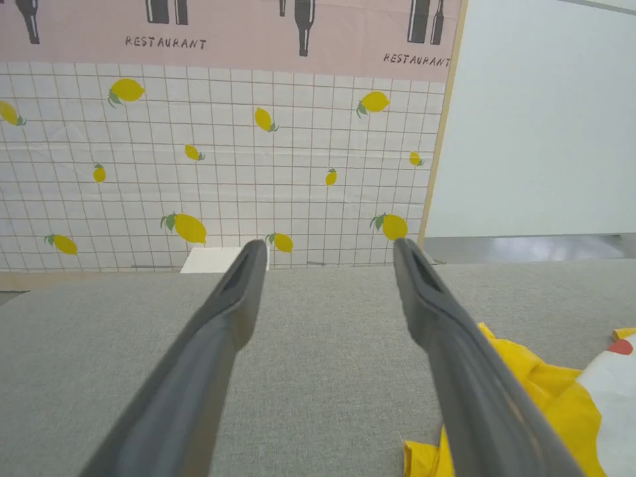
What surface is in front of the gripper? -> A flat grey surface
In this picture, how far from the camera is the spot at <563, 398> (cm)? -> 23.9 centimeters
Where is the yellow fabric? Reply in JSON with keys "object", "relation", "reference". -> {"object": "yellow fabric", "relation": "on", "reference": "grey surface"}
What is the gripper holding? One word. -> Nothing
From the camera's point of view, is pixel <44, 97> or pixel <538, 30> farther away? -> pixel <538, 30>
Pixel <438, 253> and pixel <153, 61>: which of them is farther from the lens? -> pixel <438, 253>
